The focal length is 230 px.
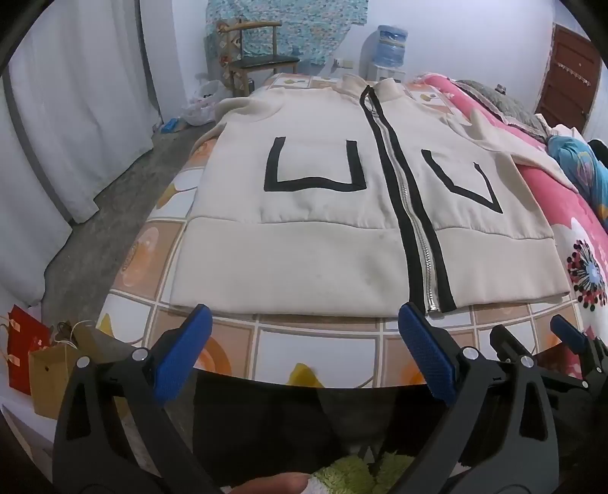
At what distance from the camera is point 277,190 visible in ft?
0.812

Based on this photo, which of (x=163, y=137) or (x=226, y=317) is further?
(x=163, y=137)

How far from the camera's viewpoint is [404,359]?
0.515 feet

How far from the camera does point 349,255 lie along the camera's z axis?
0.650 ft

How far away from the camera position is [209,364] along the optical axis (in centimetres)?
15.5

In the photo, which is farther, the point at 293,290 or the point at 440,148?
the point at 440,148

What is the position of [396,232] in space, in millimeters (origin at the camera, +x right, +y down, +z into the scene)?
(87, -9, 211)

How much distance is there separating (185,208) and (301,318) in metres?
0.177

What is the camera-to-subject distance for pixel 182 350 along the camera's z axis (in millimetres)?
74

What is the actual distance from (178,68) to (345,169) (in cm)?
171.8

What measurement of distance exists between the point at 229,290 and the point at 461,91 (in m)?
0.933

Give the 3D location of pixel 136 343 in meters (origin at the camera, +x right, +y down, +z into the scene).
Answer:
(-0.154, 0.092, 0.157)

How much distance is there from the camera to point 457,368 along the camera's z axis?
58mm

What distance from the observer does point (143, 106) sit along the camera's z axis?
1.137m

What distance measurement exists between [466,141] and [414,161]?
0.207m

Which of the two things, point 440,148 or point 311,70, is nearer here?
point 440,148

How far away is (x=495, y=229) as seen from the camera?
0.720ft
